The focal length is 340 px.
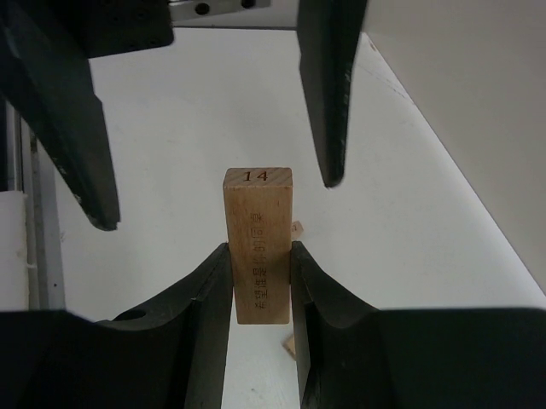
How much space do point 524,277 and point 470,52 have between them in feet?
1.331

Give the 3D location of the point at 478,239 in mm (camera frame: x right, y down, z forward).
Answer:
(356, 56, 584)

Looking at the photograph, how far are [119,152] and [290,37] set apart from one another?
1.545 ft

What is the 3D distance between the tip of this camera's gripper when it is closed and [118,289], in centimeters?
31.8

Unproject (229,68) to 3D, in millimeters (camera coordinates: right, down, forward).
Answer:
(-86, -265, 644)

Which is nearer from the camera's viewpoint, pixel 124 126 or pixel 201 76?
pixel 124 126

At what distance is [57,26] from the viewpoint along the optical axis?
113mm

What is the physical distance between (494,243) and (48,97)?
67.5 cm

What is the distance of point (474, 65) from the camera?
1.956ft

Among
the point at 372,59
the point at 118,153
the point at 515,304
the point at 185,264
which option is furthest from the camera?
the point at 372,59

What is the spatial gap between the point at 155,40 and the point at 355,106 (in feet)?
1.942

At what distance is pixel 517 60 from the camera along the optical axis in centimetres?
53.3

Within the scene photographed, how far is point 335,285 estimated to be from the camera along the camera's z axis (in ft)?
0.310

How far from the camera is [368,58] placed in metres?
0.782

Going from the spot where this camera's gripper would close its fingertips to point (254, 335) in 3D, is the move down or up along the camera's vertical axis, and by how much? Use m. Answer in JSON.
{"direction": "down", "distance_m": 0.138}

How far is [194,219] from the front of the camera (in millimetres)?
469

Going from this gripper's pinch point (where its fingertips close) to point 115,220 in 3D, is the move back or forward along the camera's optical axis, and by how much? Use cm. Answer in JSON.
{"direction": "back", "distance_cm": 2.4}

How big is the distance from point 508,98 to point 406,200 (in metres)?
0.235

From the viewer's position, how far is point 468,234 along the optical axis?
0.583m

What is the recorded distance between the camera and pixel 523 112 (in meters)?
0.538

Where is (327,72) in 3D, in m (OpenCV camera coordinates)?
(0.017, -0.044, 0.111)

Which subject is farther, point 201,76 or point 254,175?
point 201,76

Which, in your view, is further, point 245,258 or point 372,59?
point 372,59

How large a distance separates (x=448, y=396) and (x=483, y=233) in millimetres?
668

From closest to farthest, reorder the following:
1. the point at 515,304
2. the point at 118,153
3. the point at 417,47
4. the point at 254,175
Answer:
1. the point at 254,175
2. the point at 118,153
3. the point at 515,304
4. the point at 417,47

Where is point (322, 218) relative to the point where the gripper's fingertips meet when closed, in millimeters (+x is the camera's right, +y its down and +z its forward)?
(80, -1, 375)

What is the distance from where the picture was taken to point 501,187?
1.946 feet
